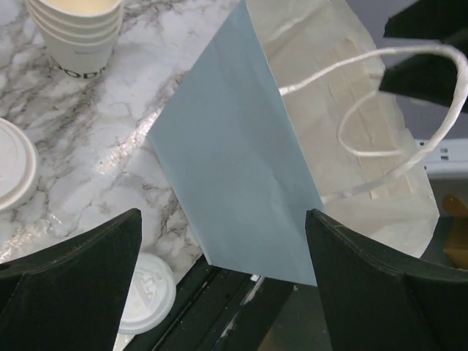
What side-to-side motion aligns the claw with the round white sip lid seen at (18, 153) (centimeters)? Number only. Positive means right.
-17.7
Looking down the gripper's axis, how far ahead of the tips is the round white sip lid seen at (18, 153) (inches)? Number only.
3.5
